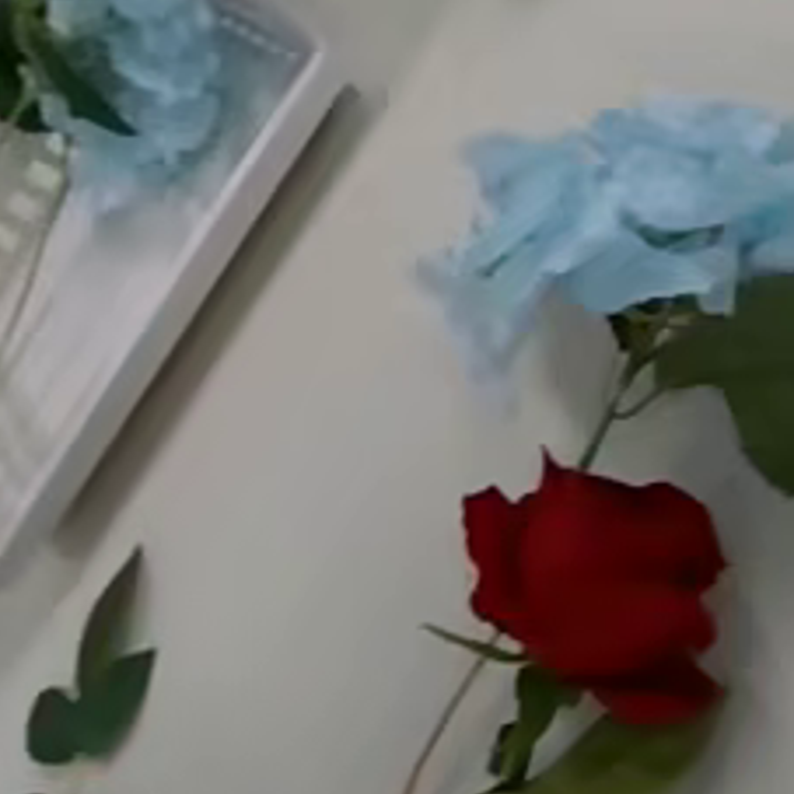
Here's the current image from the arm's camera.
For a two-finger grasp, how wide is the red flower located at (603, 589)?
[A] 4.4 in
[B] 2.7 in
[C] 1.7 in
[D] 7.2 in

[B] 2.7 in

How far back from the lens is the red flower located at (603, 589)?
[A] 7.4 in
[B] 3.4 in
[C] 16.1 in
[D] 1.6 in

[C] 16.1 in

